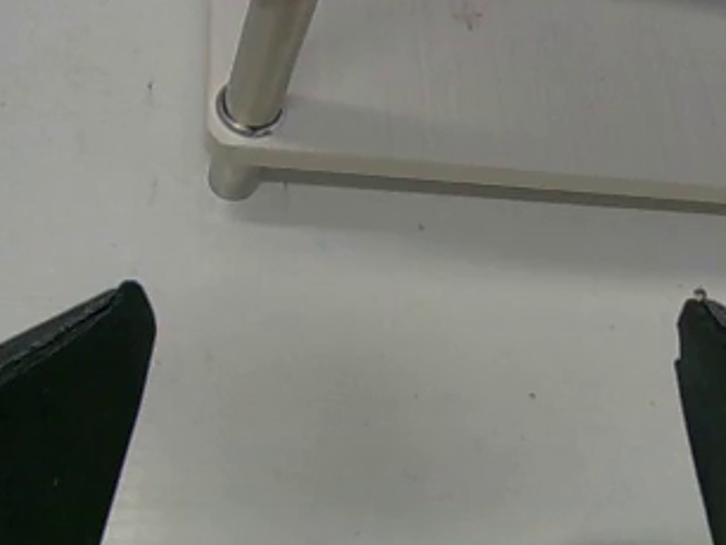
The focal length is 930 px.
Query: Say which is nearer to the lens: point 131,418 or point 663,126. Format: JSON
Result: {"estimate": "point 131,418"}
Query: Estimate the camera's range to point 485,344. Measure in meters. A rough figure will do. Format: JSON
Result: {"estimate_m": 0.47}
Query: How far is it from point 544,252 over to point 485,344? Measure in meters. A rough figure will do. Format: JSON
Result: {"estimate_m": 0.07}
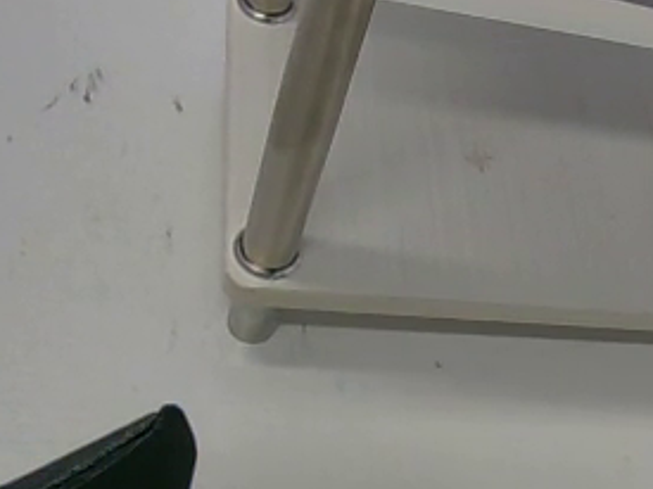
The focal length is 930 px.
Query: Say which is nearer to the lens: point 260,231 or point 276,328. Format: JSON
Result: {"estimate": "point 260,231"}
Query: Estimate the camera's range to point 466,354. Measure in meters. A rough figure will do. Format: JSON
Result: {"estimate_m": 0.50}
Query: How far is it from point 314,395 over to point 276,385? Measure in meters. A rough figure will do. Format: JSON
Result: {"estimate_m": 0.02}
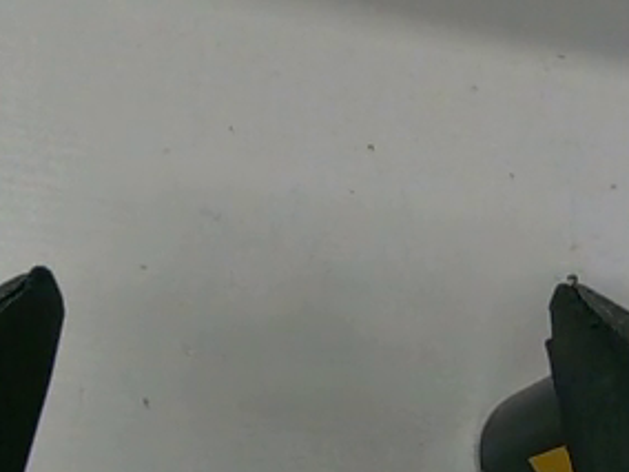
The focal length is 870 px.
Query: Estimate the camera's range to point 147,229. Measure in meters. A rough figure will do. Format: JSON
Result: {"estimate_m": 0.34}
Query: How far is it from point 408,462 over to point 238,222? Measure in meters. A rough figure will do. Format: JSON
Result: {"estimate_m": 0.11}
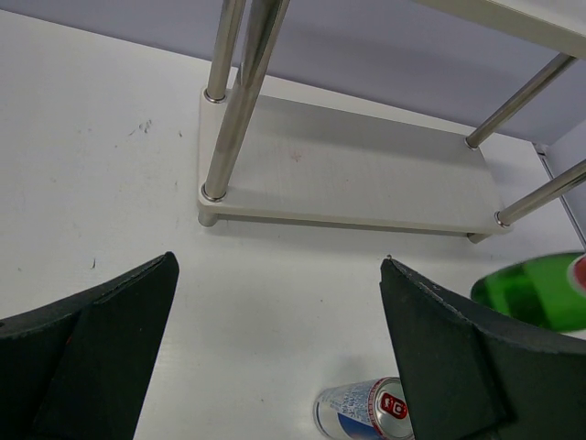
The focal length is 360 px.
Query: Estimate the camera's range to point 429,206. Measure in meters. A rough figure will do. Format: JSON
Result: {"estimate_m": 0.53}
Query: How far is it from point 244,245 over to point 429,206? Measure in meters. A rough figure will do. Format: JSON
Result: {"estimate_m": 0.28}
